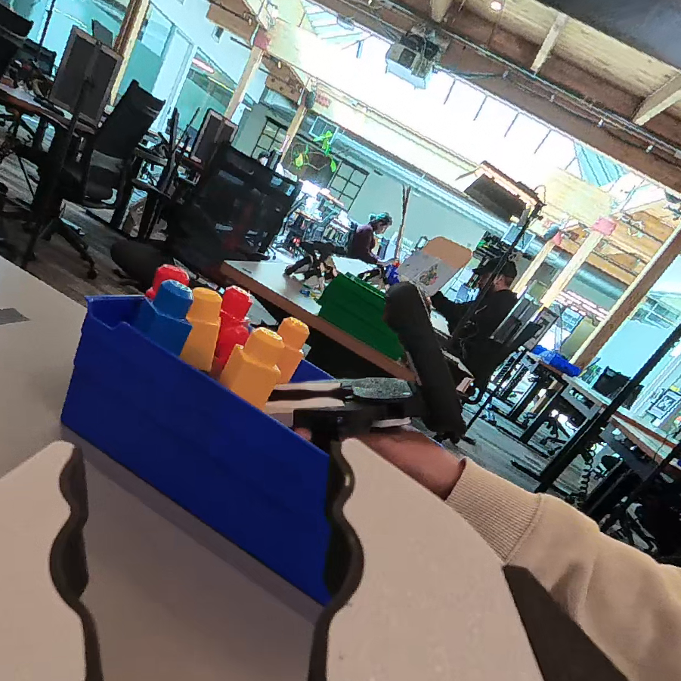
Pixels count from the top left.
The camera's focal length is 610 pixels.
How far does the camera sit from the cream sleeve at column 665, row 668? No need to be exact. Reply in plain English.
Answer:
The cream sleeve at column 665, row 668 lies at roughly 423mm from the camera.
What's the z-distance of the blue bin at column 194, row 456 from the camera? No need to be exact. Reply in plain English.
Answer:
Along the camera's viewing axis, the blue bin at column 194, row 456 is 423mm out.
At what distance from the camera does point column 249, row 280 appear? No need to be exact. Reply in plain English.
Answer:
Relative to the camera, point column 249, row 280 sits at a depth of 1842mm.
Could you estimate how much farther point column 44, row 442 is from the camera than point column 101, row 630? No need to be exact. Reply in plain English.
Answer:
In this image, point column 44, row 442 is behind point column 101, row 630 by roughly 137mm.
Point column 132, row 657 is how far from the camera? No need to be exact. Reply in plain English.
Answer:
Along the camera's viewing axis, point column 132, row 657 is 269mm out.
